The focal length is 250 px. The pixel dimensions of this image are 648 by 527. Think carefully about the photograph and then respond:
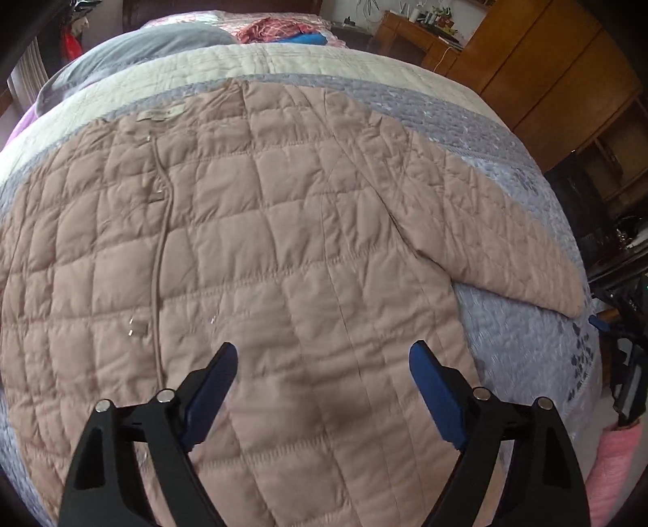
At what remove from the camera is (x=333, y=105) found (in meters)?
0.23

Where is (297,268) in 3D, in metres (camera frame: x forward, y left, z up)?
(0.173, 0.018, 0.005)

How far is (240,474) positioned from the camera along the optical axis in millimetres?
116

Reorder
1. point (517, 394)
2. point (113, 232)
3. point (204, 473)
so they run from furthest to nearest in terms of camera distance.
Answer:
point (517, 394), point (113, 232), point (204, 473)

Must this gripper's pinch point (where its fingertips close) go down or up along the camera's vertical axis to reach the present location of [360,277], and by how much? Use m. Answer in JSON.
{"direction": "up", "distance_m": 0.033}

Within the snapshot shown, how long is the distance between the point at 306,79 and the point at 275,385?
37.5cm

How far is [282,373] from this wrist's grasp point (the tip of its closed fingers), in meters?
0.04

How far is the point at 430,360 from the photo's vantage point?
0.09m

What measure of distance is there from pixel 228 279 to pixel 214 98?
0.21 m

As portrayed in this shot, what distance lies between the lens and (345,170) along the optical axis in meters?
0.21

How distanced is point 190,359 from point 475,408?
0.15 m

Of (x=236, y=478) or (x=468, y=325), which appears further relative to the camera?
(x=468, y=325)

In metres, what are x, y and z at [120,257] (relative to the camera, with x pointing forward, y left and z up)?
(0.142, 0.154, 0.014)

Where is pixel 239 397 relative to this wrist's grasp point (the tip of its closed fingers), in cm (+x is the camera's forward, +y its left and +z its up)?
(0.4, 5.2, -4.0)

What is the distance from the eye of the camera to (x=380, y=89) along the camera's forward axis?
0.31m

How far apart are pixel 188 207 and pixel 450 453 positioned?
0.963 feet

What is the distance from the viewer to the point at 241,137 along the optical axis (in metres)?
0.20

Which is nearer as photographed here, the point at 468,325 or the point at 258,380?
the point at 258,380

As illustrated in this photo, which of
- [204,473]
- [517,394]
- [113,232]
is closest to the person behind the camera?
[204,473]

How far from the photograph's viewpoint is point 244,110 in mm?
207

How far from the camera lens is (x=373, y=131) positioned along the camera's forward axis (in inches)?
9.48

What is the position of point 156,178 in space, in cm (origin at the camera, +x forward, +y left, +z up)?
(16.9, 14.6, 8.5)

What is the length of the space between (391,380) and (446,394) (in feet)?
0.30

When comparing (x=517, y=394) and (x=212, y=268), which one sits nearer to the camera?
(x=212, y=268)

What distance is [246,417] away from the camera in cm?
13.1

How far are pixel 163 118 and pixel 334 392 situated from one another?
0.31 meters

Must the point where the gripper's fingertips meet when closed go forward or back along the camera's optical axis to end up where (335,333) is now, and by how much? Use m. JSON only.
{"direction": "forward", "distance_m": 0.031}
